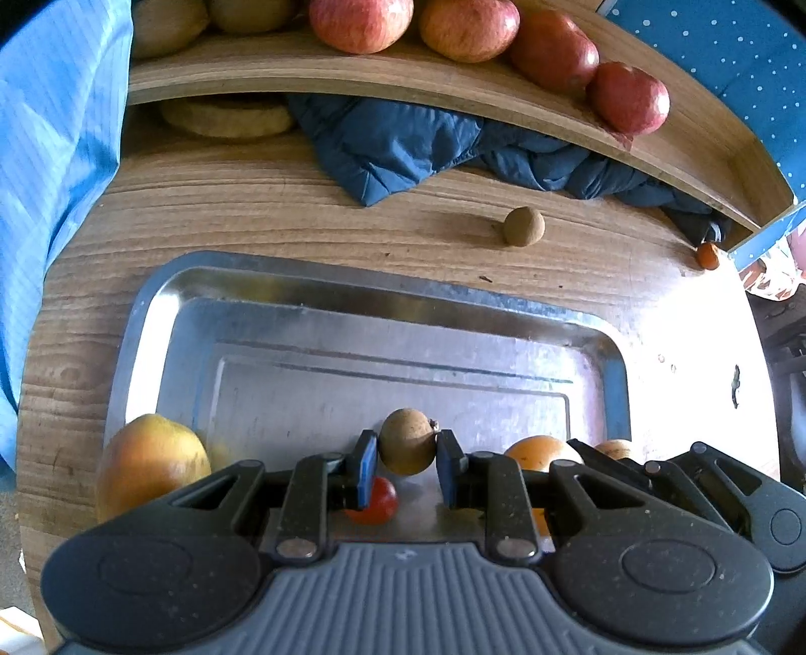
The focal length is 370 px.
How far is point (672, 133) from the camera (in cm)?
26.9
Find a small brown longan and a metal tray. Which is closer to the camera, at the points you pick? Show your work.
Small brown longan: at (407, 441), depth: about 13.8 cm
Metal tray: at (151, 313), depth: about 15.9 cm
Comparison: 13.8 < 15.9
Closer to the camera: small brown longan
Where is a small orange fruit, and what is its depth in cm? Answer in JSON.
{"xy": [707, 256], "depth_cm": 29.8}
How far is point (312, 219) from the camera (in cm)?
21.4
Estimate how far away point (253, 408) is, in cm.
17.3
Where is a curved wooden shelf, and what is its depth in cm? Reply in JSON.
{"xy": [353, 81], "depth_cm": 17.5}
